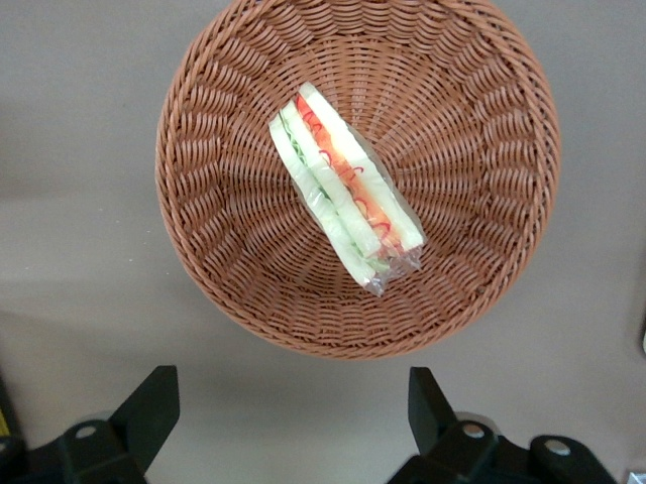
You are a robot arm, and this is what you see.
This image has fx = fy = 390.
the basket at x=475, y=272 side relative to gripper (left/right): right
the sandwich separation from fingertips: 12 cm
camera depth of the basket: 33 cm
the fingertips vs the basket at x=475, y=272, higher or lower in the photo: lower
